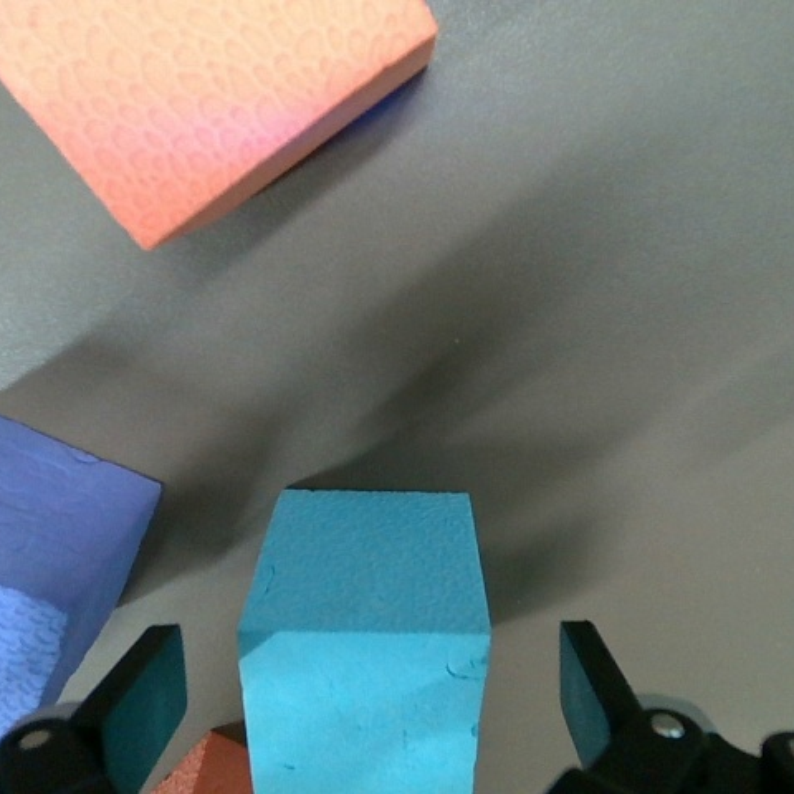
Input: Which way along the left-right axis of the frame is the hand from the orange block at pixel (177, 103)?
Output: right
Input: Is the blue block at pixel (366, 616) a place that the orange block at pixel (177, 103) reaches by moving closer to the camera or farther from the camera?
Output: farther
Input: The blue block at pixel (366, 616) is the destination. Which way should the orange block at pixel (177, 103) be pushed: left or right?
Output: right
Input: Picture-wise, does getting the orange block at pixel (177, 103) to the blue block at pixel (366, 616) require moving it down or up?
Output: down
